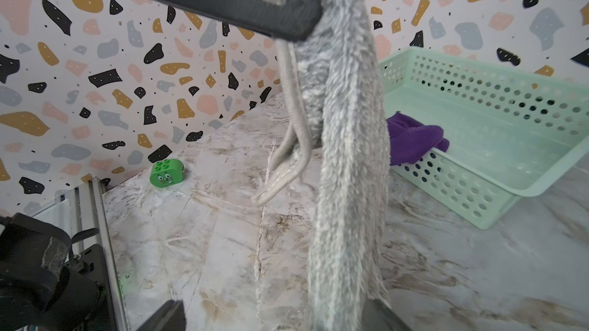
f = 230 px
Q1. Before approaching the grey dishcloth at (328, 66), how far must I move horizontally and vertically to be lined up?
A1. right 2.3 centimeters / up 8.5 centimeters

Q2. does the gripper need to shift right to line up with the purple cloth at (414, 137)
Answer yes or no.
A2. yes

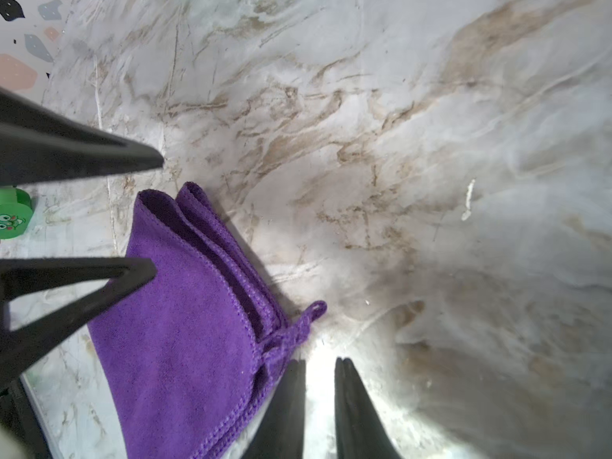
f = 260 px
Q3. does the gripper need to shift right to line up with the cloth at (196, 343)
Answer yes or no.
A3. no

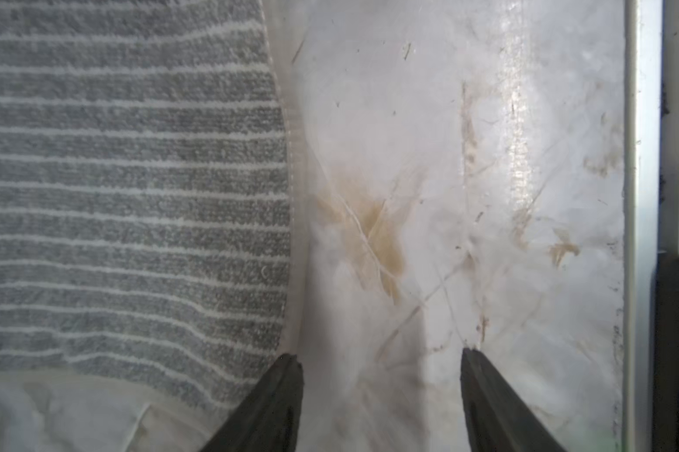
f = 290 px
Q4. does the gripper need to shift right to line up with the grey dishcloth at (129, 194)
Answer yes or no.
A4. no

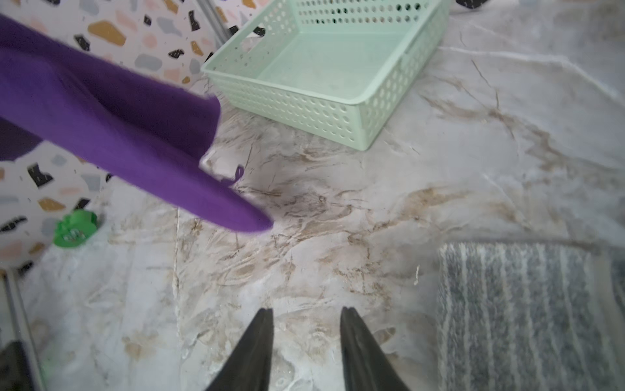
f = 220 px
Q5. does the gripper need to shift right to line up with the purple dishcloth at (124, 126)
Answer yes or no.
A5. no

